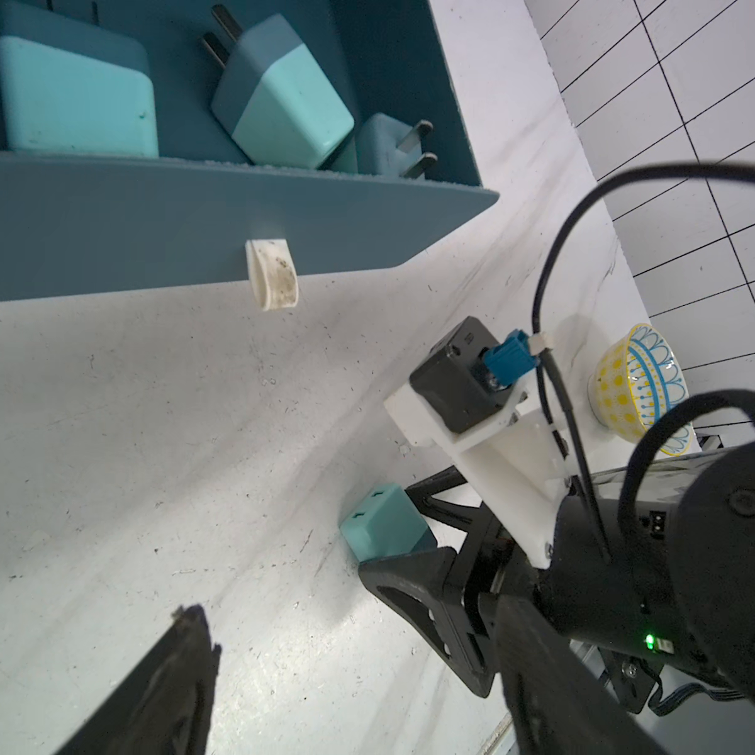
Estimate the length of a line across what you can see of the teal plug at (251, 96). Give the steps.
Real size ~ 6.1 cm
Edge pixels: (218, 119), (311, 55)
Size in pixels = sqrt((311 - 218)**2 + (119 - 55)**2) = 113 px
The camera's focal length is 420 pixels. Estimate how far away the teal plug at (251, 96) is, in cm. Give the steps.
Depth = focal length * real size / size in pixels = 420 * 6.1 / 113 = 22.7 cm
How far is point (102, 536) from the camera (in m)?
0.188
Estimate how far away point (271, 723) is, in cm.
21.1
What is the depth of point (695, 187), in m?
0.544
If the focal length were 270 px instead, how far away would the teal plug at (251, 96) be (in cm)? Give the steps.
Depth = focal length * real size / size in pixels = 270 * 6.1 / 113 = 14.6 cm
